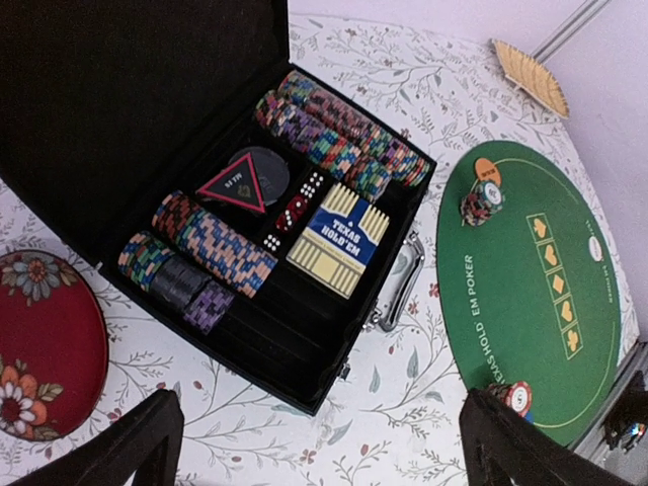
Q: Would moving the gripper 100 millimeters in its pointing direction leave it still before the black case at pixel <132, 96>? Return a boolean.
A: true
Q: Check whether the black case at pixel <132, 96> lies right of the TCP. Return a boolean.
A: false
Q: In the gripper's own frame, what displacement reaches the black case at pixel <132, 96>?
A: 131 millimeters to the left; 89 millimeters up; 160 millimeters forward
